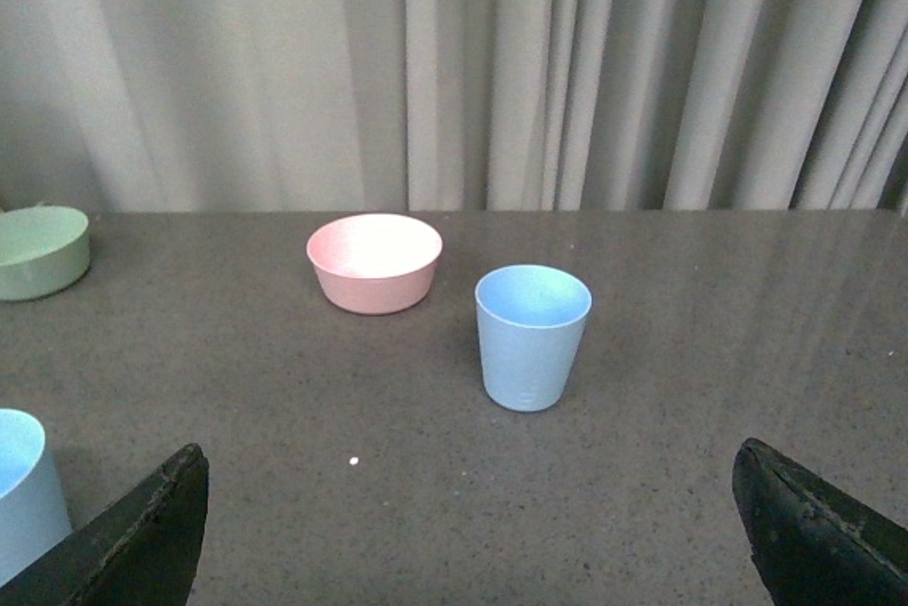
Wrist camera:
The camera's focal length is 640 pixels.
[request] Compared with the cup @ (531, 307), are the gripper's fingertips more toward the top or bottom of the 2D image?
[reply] Bottom
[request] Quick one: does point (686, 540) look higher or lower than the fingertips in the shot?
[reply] Lower
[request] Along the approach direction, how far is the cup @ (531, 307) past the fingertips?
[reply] 33.7 cm
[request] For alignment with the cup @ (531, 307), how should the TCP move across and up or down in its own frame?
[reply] Right 7.6 cm / down 16.2 cm
